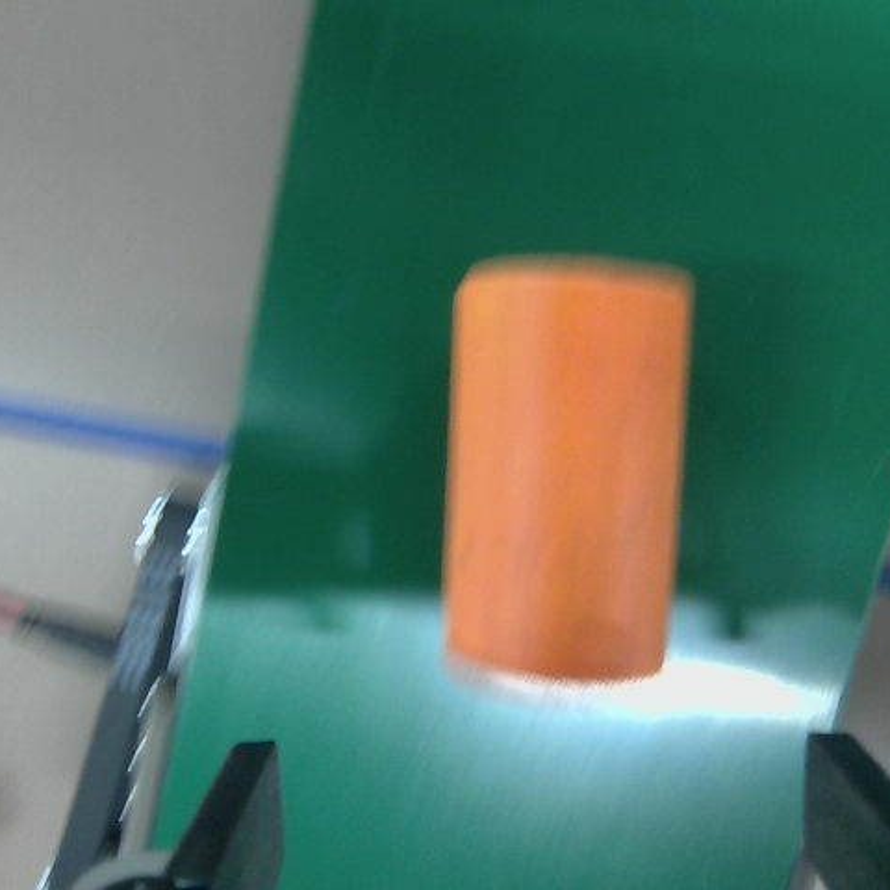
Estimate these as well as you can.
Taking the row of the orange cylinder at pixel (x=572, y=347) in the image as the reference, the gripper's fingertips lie below it.
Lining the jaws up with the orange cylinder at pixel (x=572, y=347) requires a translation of 8 mm right and 76 mm up.
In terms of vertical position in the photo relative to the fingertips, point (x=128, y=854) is further down.
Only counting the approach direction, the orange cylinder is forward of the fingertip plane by 22 mm.
